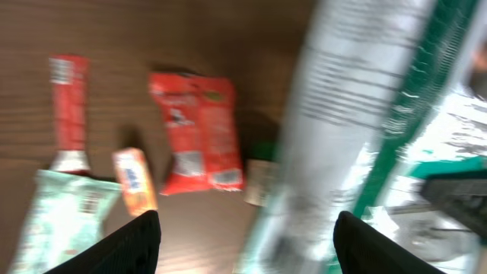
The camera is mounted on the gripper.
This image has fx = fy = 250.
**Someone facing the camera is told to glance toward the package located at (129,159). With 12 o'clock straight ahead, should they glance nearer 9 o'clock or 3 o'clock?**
3 o'clock

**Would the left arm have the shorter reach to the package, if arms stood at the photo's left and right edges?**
yes

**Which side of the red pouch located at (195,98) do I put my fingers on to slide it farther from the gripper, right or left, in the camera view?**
right

